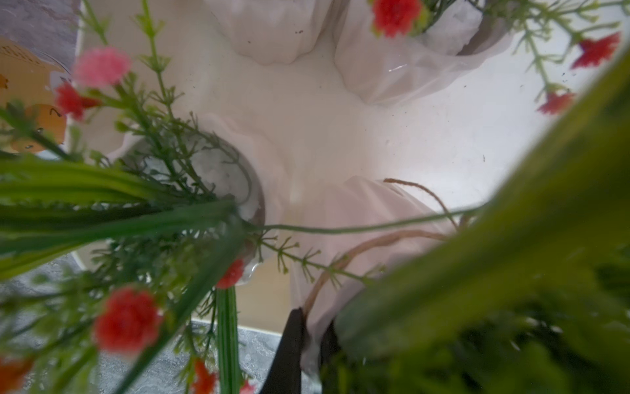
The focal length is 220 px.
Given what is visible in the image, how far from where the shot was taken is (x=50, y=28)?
0.508 feet

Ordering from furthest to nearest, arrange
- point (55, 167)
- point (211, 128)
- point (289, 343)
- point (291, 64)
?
point (291, 64) > point (211, 128) > point (289, 343) > point (55, 167)

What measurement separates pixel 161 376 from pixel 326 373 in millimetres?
230

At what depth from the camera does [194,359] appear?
0.072m

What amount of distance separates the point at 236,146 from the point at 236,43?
0.295ft

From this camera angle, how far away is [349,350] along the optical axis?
0.074 meters

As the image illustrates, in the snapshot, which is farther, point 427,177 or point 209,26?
point 427,177

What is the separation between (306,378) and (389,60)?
147 mm

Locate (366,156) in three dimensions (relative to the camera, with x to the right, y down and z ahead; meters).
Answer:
(0.047, -0.030, 0.192)

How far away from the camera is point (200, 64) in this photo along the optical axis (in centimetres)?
16.6

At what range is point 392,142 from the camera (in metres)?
0.193

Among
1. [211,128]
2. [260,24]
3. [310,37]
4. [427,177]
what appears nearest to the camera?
[211,128]

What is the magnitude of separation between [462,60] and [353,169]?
10.2 centimetres

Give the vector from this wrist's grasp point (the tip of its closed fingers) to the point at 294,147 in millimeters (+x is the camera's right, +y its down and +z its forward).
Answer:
(-15, -86, 89)

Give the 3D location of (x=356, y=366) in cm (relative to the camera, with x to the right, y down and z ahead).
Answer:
(1.3, 4.7, 6.4)

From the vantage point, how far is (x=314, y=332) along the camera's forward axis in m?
0.084

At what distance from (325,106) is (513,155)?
0.184 m

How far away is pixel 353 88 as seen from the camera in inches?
6.83

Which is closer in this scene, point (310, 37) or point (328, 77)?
point (310, 37)

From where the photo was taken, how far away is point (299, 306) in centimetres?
9.7

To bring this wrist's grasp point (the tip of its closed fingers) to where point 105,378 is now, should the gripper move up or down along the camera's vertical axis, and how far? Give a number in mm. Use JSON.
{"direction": "down", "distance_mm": 107}

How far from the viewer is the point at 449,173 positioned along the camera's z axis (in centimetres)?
20.3

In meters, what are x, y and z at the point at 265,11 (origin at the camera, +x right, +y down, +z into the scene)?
(-0.023, -0.085, 0.110)

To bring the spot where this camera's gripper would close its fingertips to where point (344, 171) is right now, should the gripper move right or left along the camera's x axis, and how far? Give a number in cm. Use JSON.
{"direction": "right", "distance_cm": 2.8}

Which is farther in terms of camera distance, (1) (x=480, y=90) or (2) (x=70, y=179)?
(1) (x=480, y=90)

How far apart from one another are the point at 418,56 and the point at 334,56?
86 millimetres

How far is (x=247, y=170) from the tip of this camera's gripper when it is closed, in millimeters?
69
